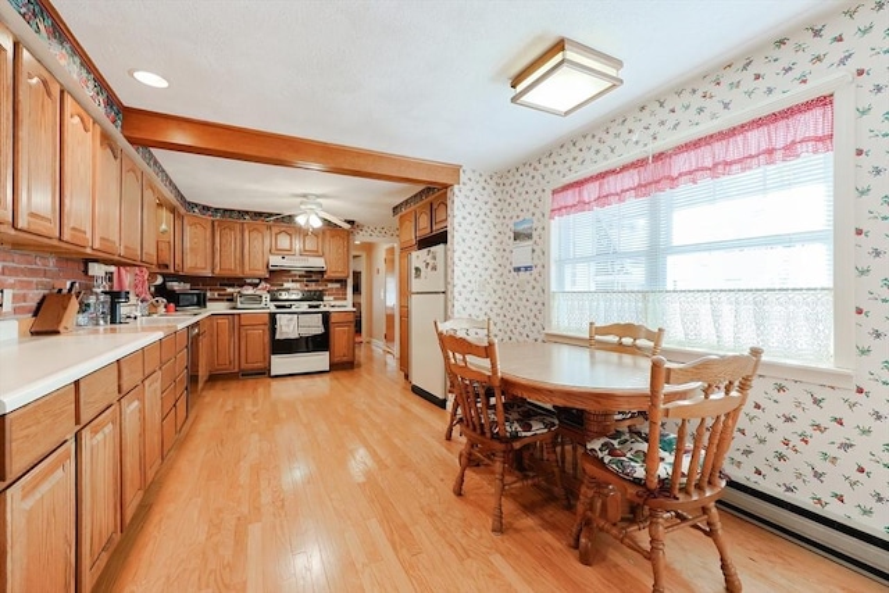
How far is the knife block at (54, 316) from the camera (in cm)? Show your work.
Edge pixels: (30, 333), (76, 295)
Real span: about 30.7 cm
Span in pixels = sqrt((76 - 30)^2 + (333 - 295)^2) = 60 px
Focal length: about 380 px
Distance = focal length * real span / span in pixels = 380 * 30.7 / 60 = 194.4 cm
